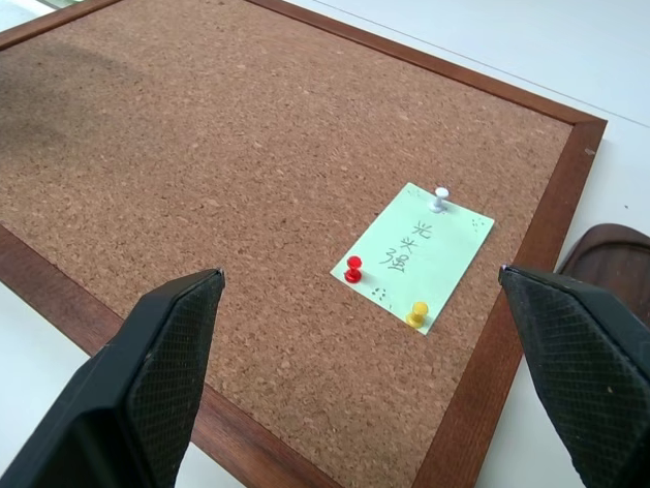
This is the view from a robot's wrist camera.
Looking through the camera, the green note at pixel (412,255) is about 195 millimetres away.
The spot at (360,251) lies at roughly 195 millimetres from the camera.
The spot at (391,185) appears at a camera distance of 224 millimetres.
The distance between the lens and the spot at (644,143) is 276 millimetres.
